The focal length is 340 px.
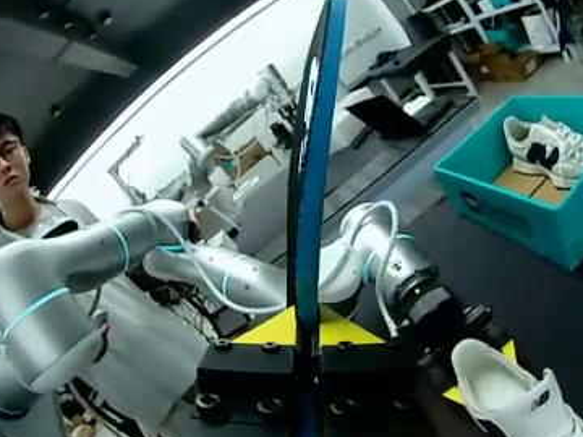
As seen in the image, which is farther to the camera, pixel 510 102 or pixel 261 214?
pixel 261 214

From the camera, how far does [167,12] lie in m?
3.95

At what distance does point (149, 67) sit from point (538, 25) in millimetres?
4853

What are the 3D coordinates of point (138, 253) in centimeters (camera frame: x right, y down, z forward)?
(-27.9, 6.8, 57.7)

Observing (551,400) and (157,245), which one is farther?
(157,245)

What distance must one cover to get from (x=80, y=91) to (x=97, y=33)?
1437 mm

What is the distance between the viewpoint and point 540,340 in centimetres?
37.1

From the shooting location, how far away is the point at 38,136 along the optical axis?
419.6 cm

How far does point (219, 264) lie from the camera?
2.130ft

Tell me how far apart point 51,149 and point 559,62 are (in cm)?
683.0

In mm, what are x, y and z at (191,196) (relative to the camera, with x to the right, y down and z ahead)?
(-551, -113, 1826)

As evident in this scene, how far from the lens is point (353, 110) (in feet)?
5.09

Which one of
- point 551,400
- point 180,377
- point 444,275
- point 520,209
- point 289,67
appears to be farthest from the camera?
point 289,67

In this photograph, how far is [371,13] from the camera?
409.1cm

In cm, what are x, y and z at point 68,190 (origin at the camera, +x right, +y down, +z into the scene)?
(-353.2, -35.2, 454.9)

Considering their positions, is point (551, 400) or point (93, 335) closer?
point (551, 400)

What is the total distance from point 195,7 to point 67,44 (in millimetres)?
2230

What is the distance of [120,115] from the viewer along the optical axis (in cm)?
429.4

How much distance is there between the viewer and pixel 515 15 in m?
2.63

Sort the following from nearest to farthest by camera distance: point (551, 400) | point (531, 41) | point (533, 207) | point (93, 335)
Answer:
point (551, 400), point (93, 335), point (533, 207), point (531, 41)

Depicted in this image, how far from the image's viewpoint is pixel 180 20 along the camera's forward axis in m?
4.01

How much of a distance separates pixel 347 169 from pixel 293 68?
3.23 m

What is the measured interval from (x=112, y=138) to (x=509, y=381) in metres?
5.20
